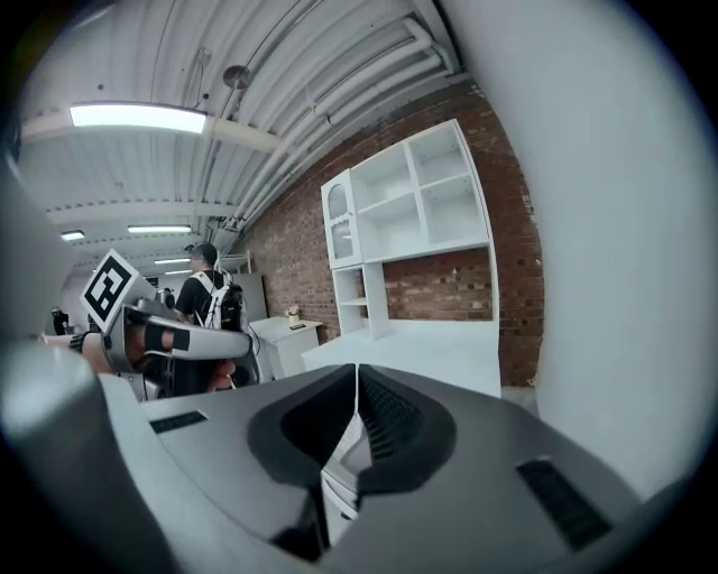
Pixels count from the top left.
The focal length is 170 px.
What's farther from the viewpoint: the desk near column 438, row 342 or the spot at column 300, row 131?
the spot at column 300, row 131
